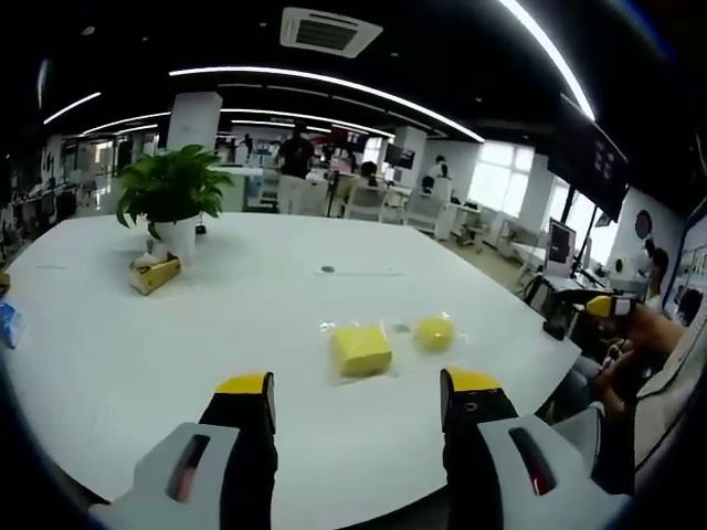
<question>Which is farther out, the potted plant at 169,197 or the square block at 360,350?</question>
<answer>the potted plant</answer>
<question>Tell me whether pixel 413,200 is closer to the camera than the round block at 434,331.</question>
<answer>no</answer>
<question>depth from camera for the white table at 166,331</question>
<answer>31.3 cm</answer>
